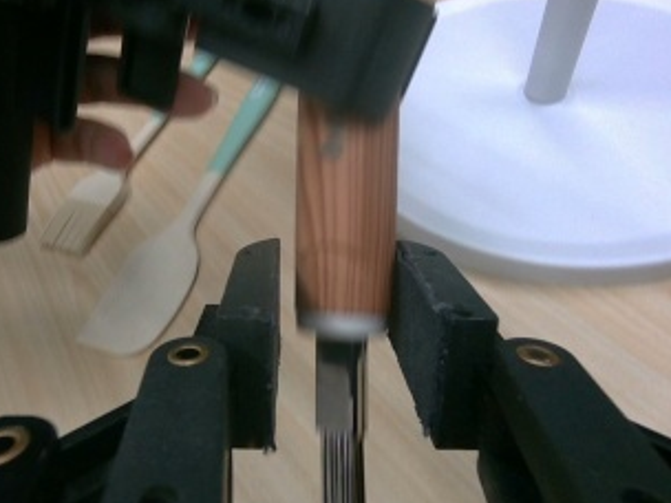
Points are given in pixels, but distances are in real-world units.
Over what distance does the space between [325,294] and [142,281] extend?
0.165 m

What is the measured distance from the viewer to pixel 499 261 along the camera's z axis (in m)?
0.193

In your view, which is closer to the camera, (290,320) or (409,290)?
(409,290)

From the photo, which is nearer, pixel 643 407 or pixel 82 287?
pixel 643 407

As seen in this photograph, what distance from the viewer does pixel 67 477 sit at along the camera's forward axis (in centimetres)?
5.8

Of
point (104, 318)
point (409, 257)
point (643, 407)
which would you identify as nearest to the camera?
point (409, 257)

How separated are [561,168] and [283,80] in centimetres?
16.4

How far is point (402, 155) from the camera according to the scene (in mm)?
231

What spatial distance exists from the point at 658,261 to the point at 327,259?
6.04 inches

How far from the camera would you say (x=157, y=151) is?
27.6 cm

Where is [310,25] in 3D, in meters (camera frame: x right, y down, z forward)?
(-0.005, -0.039, 0.082)

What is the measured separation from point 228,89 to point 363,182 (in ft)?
0.816

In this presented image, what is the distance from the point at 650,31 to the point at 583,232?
139mm

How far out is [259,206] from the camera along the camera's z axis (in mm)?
239

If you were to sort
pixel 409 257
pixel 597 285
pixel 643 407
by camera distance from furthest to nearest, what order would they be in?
pixel 597 285, pixel 643 407, pixel 409 257

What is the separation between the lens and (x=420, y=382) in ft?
0.269

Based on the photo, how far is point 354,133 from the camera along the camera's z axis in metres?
0.081

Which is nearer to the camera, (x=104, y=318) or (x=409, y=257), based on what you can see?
(x=409, y=257)

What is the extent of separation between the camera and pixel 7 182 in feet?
0.476

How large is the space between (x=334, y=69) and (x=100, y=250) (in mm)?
197

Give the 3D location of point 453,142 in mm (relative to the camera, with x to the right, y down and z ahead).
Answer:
(55, -52, 232)

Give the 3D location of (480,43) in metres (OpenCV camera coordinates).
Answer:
(0.080, -0.116, 0.273)

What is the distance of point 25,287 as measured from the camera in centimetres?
22.9
